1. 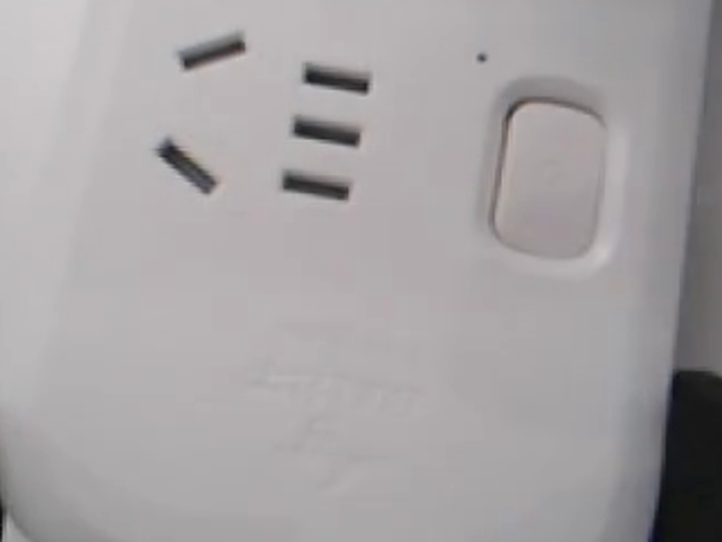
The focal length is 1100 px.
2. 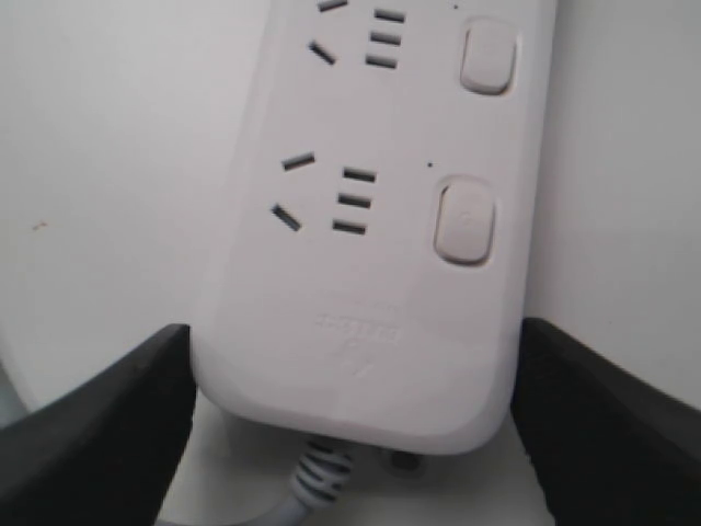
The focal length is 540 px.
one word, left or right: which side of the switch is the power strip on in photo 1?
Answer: left
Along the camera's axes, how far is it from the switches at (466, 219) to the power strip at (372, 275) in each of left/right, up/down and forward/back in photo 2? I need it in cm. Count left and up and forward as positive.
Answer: (2, -1, 0)
